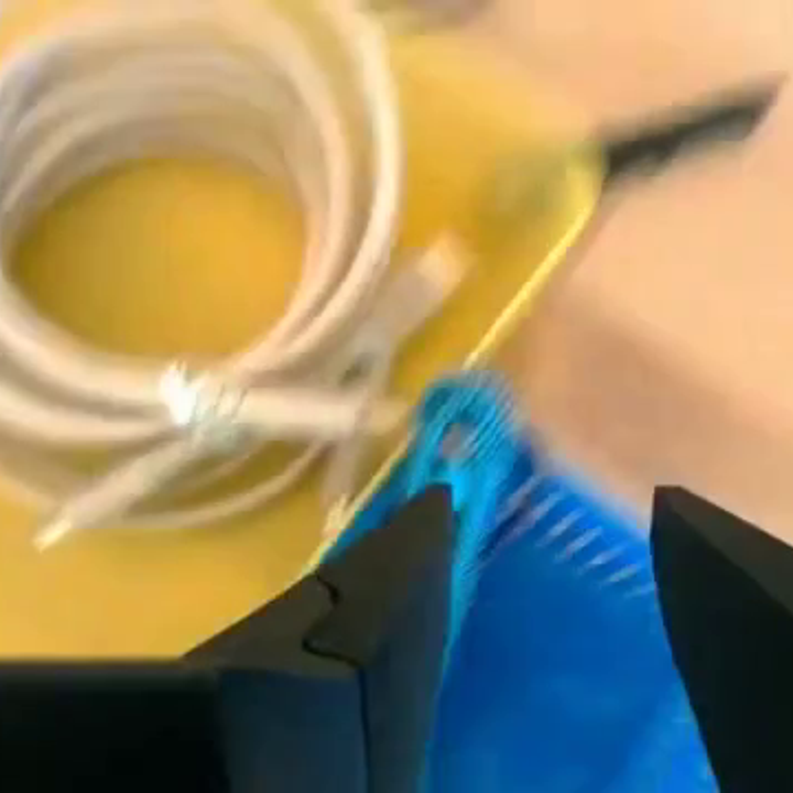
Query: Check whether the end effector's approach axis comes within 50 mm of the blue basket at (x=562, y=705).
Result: no
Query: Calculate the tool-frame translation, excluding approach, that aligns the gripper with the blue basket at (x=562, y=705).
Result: 0.011 m right / 0.108 m down
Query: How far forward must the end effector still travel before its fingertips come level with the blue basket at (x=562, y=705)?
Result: 0.072 m
